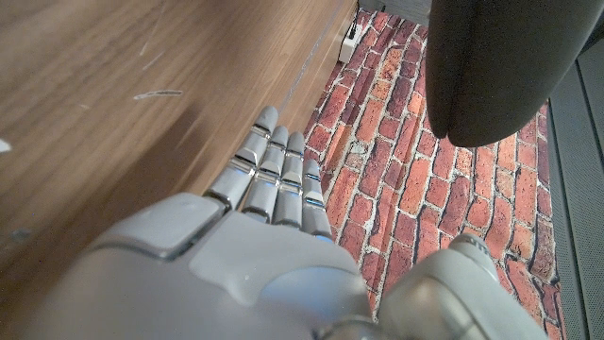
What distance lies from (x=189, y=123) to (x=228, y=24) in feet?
0.29

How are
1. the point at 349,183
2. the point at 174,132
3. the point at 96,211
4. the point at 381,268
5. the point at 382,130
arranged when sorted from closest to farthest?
the point at 96,211
the point at 174,132
the point at 381,268
the point at 349,183
the point at 382,130

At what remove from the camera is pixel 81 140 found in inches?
4.40

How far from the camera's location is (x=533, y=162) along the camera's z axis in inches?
28.50

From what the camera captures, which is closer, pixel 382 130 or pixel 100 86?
pixel 100 86

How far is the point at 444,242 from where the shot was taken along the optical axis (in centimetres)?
61.5

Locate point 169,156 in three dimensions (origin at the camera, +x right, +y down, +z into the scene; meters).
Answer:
(-0.113, -0.016, 0.174)

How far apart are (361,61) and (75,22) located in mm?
912

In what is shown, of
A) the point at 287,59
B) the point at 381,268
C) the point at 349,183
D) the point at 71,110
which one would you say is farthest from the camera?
the point at 349,183

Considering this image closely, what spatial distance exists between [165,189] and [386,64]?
91.4 cm

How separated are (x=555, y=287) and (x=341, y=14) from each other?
0.94 metres

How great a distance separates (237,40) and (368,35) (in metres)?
0.93

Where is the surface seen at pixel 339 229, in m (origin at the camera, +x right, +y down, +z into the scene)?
(0.095, 0.133, 0.588)

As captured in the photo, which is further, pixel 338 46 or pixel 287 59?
pixel 338 46

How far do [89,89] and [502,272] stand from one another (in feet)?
2.88

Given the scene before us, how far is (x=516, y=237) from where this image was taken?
631 millimetres

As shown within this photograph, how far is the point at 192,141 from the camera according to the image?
0.642 feet

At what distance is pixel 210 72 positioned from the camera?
0.18 meters

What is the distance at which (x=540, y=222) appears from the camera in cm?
65.2

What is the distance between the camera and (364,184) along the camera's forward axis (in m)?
0.65

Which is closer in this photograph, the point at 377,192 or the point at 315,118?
the point at 377,192

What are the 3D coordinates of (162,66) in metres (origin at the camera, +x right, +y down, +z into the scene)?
(-0.096, -0.069, 0.140)

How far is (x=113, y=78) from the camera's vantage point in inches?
4.55
